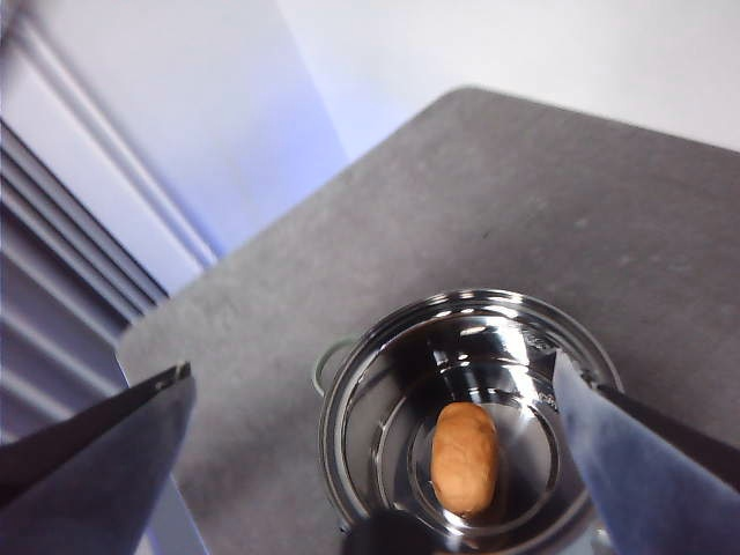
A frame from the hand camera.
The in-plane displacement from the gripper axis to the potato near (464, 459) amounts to 6.7 cm to the right and 20.9 cm down.
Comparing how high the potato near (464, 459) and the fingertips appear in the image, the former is lower.
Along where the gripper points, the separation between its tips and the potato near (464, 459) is 21.2 cm.
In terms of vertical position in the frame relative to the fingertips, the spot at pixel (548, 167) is further up.
